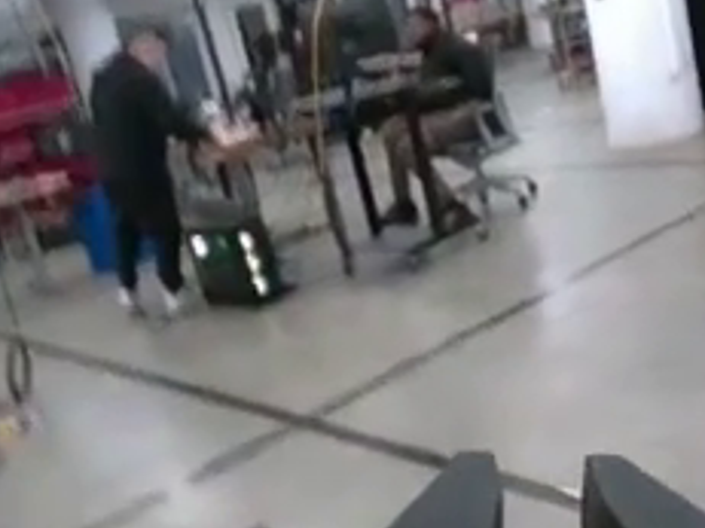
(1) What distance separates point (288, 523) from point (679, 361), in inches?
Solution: Approximately 58.4 in.
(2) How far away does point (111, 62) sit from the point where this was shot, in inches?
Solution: Approximately 202.0 in.
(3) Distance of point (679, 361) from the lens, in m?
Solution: Approximately 3.404 m.
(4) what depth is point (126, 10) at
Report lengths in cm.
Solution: Approximately 570.4 cm.
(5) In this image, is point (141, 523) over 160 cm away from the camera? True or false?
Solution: True.
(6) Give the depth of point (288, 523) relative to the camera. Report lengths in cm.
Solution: Approximately 300.1 cm.
